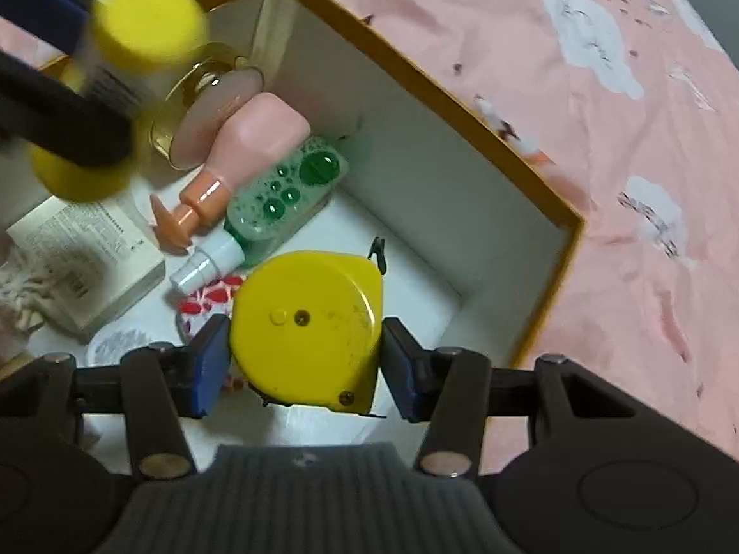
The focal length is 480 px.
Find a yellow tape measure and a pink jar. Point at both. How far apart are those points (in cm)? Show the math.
Yellow tape measure: pixel (308, 327), depth ≈ 12.4 cm
Pink jar: pixel (213, 110), depth ≈ 25.3 cm
Offset across the image ≈ 10.0 cm
Depth offset = 25.3 - 12.4 = 12.9 cm
Straight-line distance = √(offset across the image² + depth offset²) = √(10.0² + 12.9²) = 16.3 cm
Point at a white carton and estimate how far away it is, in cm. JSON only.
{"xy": [85, 257], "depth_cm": 21.9}
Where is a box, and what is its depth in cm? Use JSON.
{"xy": [506, 161], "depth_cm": 21.7}
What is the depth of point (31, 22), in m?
0.099
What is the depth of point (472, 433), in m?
0.065
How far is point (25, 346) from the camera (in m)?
0.209
